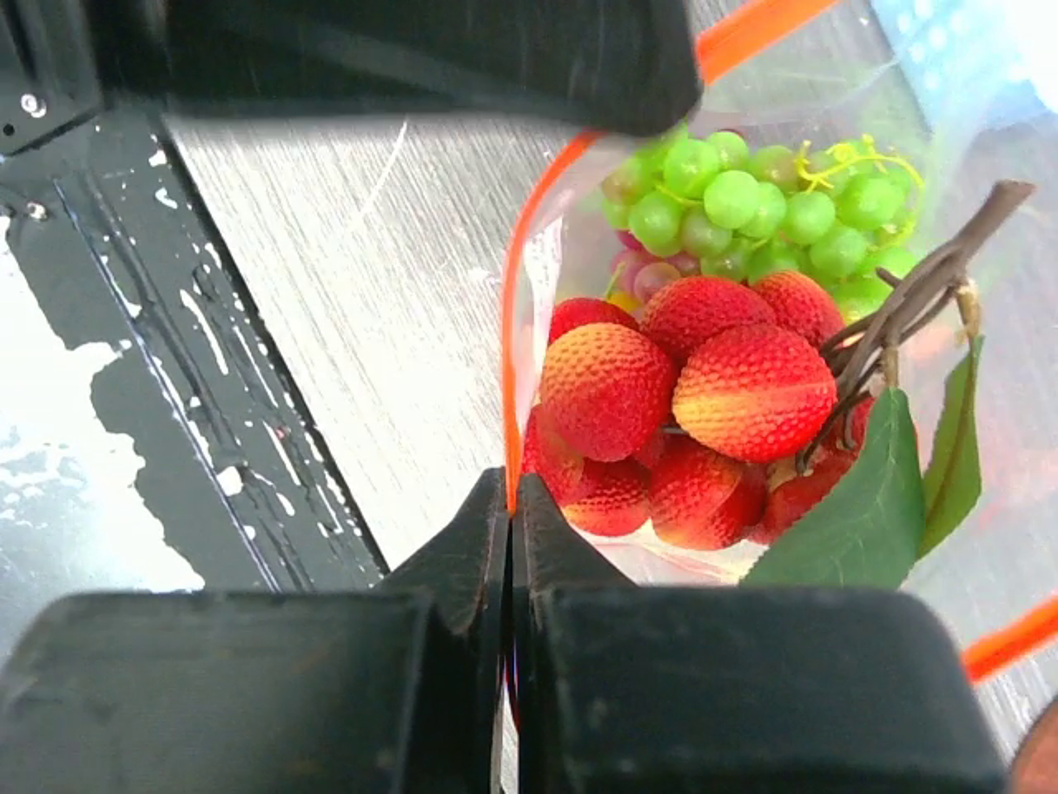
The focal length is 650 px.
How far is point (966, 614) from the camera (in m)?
0.357
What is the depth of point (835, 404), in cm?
16.9
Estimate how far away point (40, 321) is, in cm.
35.4
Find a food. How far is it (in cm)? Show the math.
Pixel: (607, 381)
Endpoints: (558, 340), (652, 435)
Size in pixels = √((652 - 558)² + (435 - 340)²) = 134 px
True size ≈ 3.7 cm
Distance from the camera = focal length × true size / size in pixels = 650 × 3.7 / 134 = 17.9 cm
